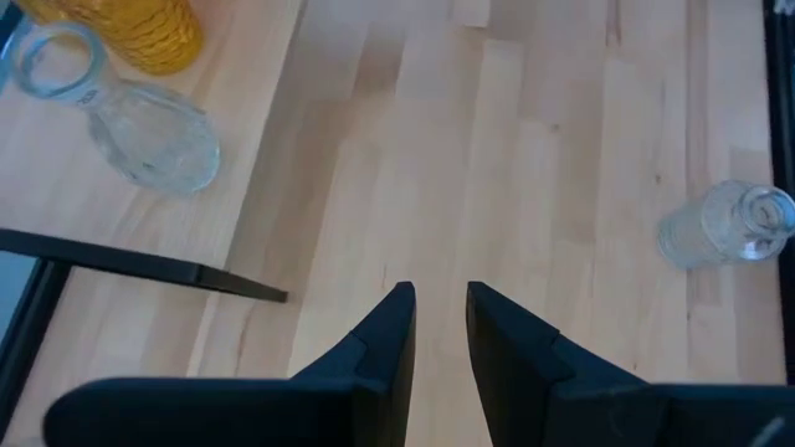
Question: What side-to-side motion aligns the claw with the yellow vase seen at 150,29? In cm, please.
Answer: left: 16.9 cm

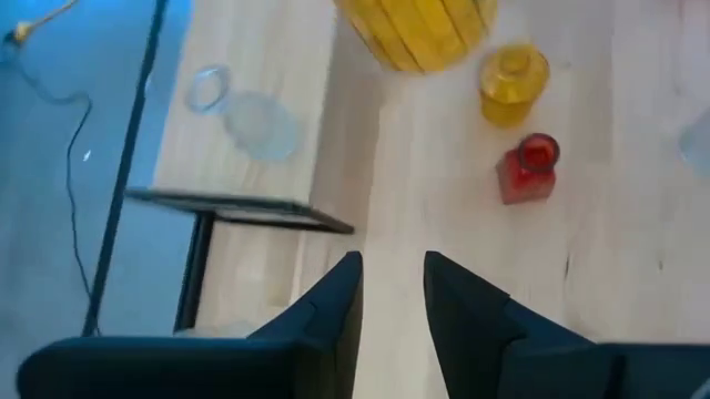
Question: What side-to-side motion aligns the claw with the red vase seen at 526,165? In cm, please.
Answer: right: 14.6 cm

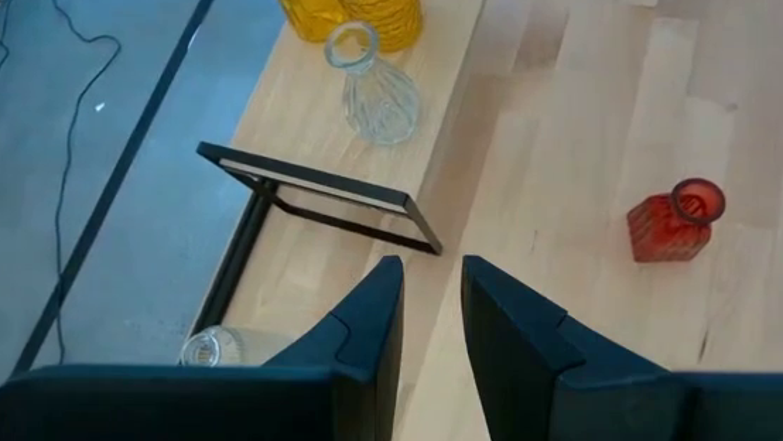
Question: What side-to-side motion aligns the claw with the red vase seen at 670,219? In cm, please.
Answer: right: 22.7 cm

